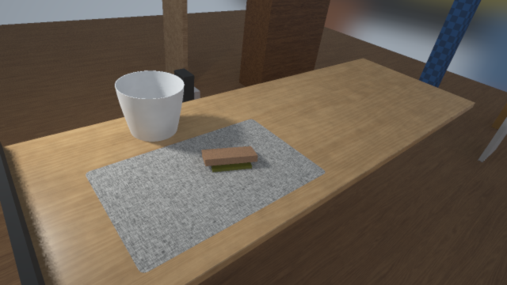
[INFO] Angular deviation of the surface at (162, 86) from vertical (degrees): 8
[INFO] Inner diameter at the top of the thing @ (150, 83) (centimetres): 20
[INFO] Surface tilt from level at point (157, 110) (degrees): 83
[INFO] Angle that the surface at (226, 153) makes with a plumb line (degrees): 79
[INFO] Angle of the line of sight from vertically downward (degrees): 55
